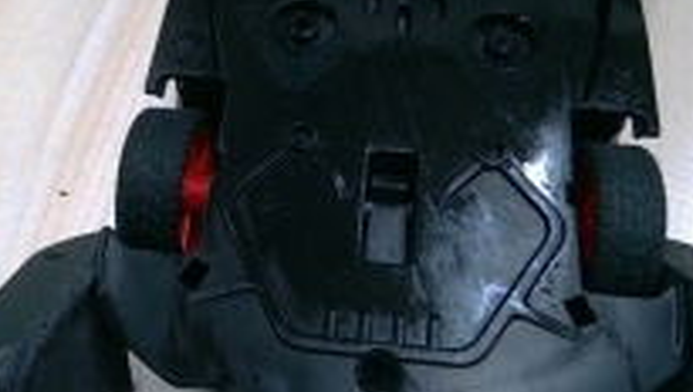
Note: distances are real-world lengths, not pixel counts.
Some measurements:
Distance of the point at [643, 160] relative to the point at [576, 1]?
about 21 millimeters
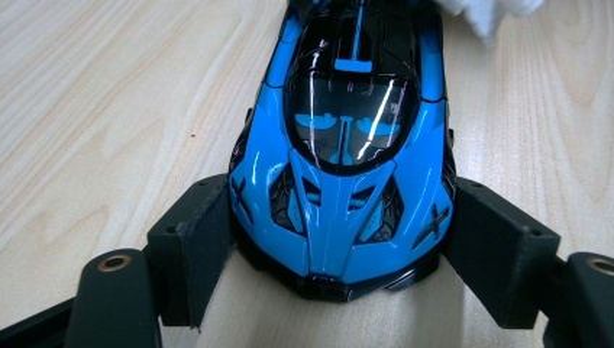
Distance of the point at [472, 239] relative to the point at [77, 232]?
about 128 millimeters
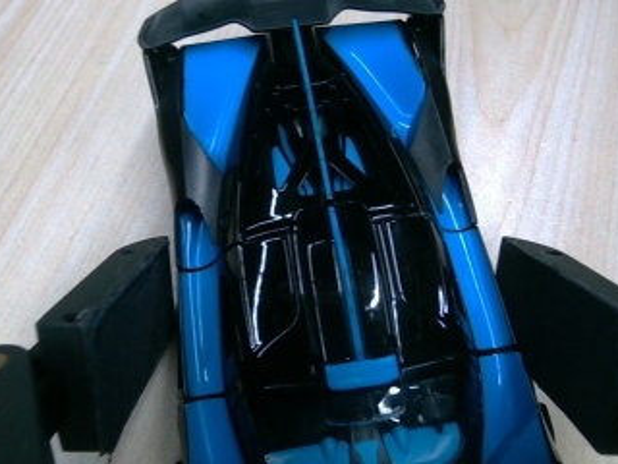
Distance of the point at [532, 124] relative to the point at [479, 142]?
about 17 millimeters
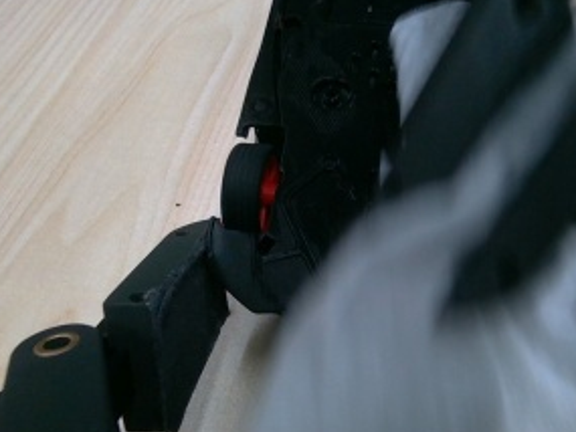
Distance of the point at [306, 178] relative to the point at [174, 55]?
about 113 millimeters
